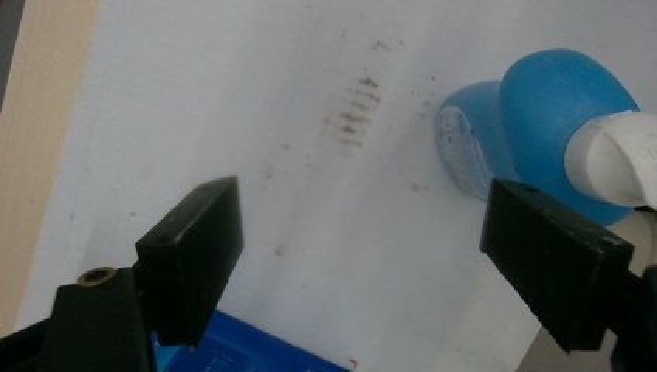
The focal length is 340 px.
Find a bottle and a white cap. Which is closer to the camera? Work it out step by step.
Bottle: pixel (549, 129), depth ≈ 13.5 cm
White cap: pixel (609, 158), depth ≈ 11.2 cm
Compare the depths: 11.2 < 13.5
Closer to the camera: white cap
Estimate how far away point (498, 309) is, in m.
0.316
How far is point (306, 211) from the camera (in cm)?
32.1
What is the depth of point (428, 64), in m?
0.293
